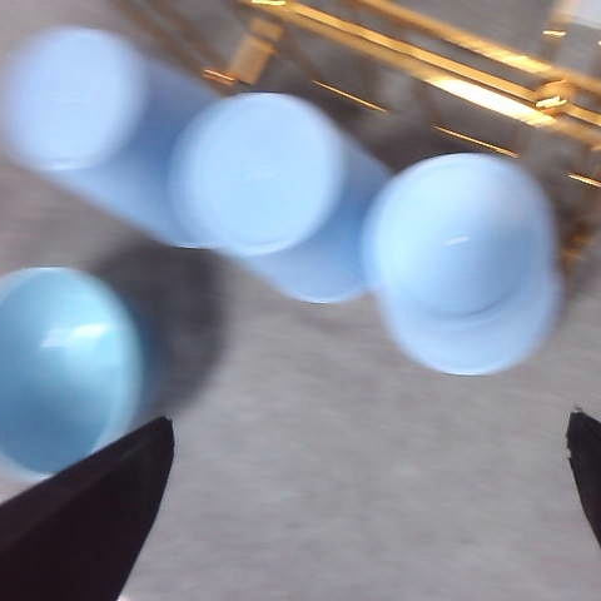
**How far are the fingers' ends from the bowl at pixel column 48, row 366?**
Distance is 0.333 meters.

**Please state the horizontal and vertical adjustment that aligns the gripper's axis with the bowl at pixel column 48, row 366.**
Move 0.214 meters left and 0.106 meters down.

